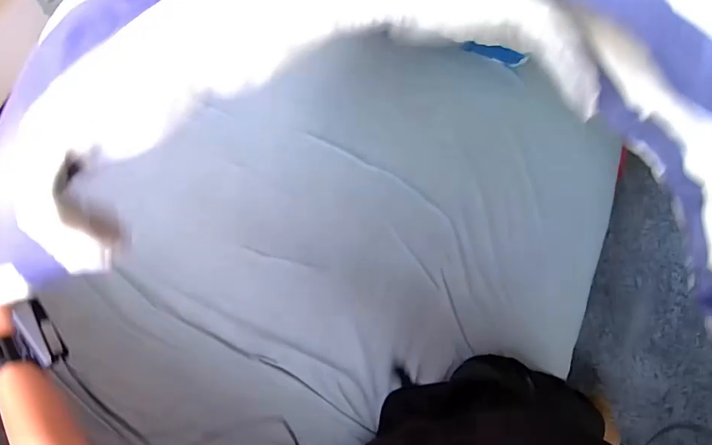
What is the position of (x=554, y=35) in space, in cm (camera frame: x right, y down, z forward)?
(14.6, -13.7, 29.7)

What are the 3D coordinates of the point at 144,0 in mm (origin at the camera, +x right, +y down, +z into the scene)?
(-193, -219, 375)

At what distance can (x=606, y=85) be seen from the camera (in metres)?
0.469

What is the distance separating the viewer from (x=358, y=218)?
1.070 metres

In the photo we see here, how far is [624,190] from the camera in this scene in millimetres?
1456

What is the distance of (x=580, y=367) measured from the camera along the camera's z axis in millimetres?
1336

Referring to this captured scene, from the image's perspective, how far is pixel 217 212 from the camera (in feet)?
3.579

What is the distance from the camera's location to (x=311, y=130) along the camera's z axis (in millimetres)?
1124

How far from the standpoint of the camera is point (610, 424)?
96.2 centimetres

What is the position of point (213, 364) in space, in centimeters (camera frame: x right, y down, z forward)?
(-30.5, 30.6, 93.9)

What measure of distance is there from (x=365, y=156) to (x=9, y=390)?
0.908m

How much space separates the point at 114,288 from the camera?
103.7 centimetres

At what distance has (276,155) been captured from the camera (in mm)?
1115
